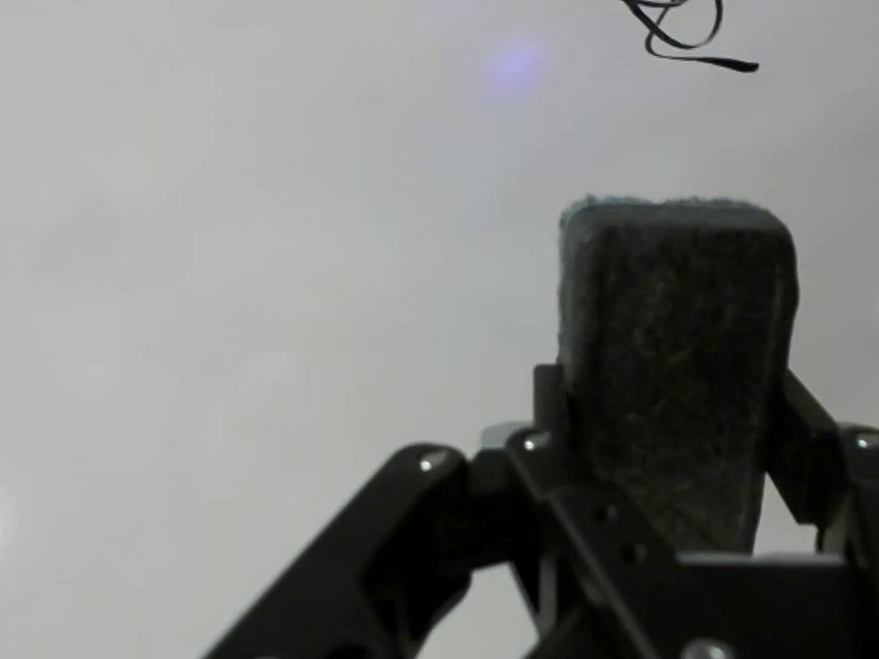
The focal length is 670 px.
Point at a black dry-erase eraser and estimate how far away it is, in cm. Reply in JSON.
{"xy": [678, 320], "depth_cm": 14.1}
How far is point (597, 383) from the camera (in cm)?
14.4
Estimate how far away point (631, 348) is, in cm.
14.2
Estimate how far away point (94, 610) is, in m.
0.325
